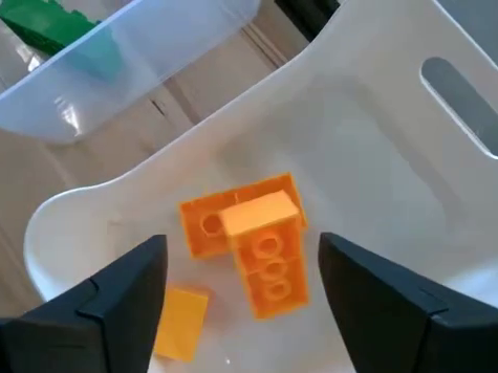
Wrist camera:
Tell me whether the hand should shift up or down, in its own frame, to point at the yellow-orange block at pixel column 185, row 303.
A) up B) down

B

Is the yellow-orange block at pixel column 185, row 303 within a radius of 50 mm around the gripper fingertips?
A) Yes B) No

B

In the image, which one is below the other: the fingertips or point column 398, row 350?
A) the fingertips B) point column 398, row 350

B

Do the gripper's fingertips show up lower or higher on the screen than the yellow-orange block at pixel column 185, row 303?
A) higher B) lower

A

